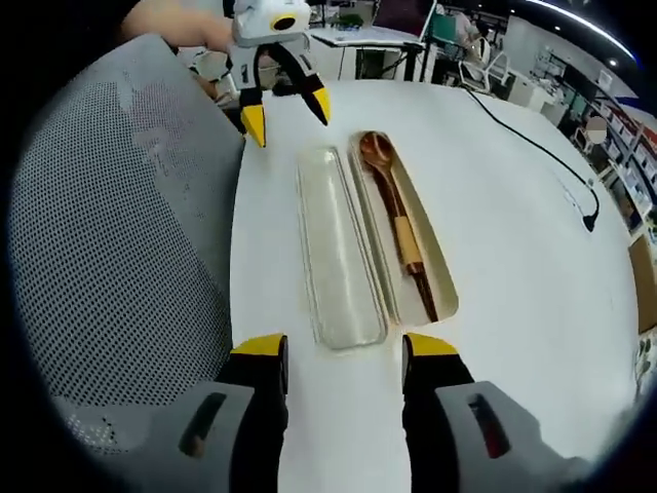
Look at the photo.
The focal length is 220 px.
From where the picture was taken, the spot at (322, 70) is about 1559 millimeters away.
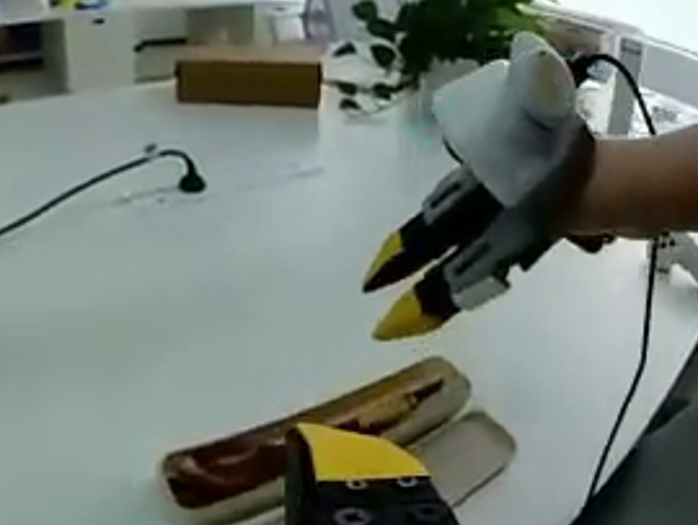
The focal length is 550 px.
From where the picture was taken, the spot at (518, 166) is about 268 millimeters away.
